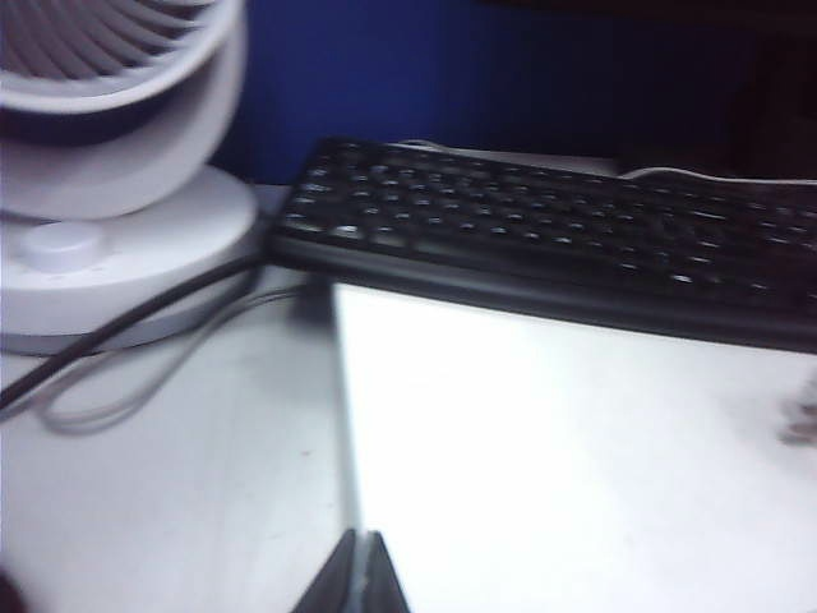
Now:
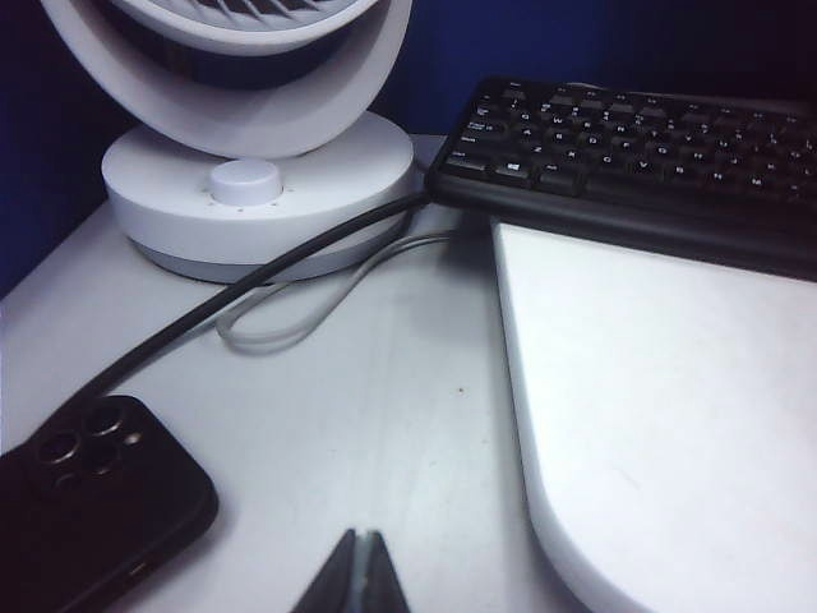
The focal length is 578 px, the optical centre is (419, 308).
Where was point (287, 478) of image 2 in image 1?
[113, 573]
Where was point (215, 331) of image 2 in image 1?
[31, 411]
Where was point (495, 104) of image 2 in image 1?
[334, 164]
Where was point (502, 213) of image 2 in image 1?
[339, 274]
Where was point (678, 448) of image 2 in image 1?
[496, 500]
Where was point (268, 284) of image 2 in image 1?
[97, 352]
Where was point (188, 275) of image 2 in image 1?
[0, 348]
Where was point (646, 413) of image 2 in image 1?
[469, 468]
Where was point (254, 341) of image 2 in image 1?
[78, 419]
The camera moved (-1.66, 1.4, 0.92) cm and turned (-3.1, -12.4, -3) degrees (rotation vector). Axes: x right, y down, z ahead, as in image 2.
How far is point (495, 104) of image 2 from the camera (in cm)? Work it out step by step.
Match in image 1: (334, 164)
Lens distortion: small
Without the rotation = (334, 164) rotated by (3.1, 12.4, 3) degrees = (468, 130)
Shift in x = 468 - 495 = -27 px
Pixels from centre = 468 - 419 = 49 px
Depth = (focal length * move right - pixels from centre * move ahead) / shift = (578 * (-1.66) - 49 * 0.92) / (-27) = (-959.48 - 45.08) / (-27) = -1004.56 / (-27) = 37.2 cm
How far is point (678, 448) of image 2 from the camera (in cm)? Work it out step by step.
Match in image 1: (496, 500)
Lens distortion: small
Without the rotation = (496, 500) rotated by (3.1, 12.4, 3) degrees = (617, 482)
Shift in x = 617 - 678 = -61 px
Pixels from centre = 617 - 419 = 198 px
Depth = (focal length * move right - pixels from centre * move ahead) / shift = (578 * (-1.66) - 198 * 0.92) / (-61) = (-959.48 - 182.16) / (-61) = -1141.64 / (-61) = 18.7 cm
